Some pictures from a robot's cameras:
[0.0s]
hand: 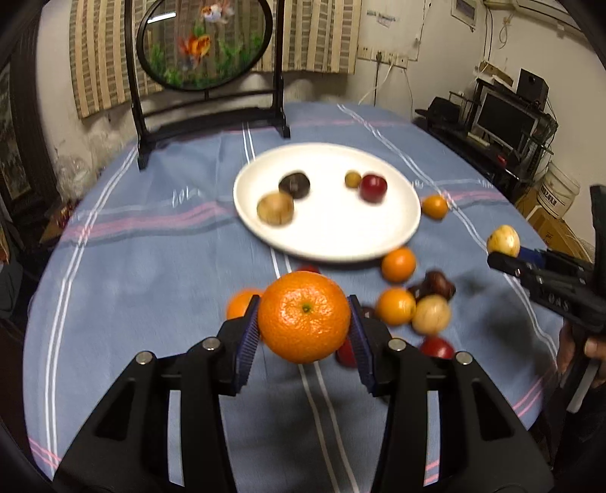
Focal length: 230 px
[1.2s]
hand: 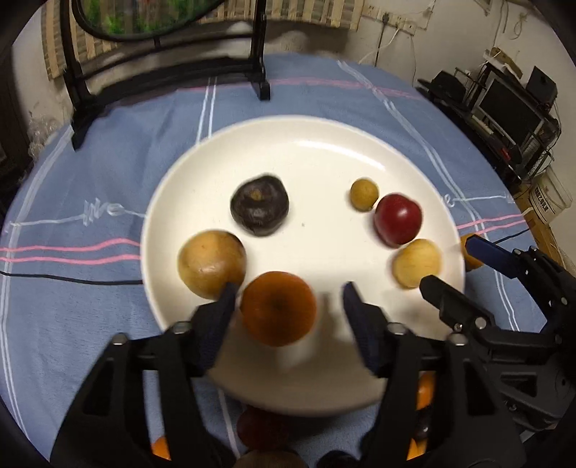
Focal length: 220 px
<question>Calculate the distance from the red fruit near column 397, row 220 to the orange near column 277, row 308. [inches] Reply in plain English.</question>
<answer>Roughly 4.3 in in a straight line.</answer>
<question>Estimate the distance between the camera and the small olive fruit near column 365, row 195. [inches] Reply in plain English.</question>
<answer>7.0 in.</answer>
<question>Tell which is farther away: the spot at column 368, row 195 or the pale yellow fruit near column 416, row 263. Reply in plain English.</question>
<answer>It's the spot at column 368, row 195.</answer>
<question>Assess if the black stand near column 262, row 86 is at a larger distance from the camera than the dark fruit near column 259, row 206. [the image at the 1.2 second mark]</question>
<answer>Yep</answer>
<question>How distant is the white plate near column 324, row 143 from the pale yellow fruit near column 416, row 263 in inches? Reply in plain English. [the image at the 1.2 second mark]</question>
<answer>Somewhere around 5.9 in.</answer>
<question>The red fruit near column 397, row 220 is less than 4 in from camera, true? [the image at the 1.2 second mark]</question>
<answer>Nope</answer>
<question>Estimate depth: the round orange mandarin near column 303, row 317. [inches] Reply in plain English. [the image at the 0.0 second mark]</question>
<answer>The round orange mandarin near column 303, row 317 sits about 3.7 in away.</answer>
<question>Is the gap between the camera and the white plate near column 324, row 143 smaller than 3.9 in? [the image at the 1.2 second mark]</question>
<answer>Nope</answer>
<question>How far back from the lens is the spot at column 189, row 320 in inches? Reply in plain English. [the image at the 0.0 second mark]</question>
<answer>That's 7.7 in.</answer>
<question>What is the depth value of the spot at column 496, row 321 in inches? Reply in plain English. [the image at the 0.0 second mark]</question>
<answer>It's roughly 7.8 in from the lens.</answer>
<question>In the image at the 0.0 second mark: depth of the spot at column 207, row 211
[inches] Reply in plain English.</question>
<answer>Maybe 11.4 in.</answer>
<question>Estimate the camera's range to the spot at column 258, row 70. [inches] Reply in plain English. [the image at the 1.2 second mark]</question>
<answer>Close to 11.6 in.</answer>
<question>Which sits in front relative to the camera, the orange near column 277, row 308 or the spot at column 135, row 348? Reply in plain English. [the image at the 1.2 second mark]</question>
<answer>The spot at column 135, row 348, by the look of it.</answer>
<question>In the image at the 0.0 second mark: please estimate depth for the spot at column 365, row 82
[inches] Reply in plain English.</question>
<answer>Looks like 41.0 in.</answer>
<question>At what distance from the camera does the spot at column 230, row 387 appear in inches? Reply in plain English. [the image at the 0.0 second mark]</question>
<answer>The camera is 2.4 in from the spot at column 230, row 387.</answer>
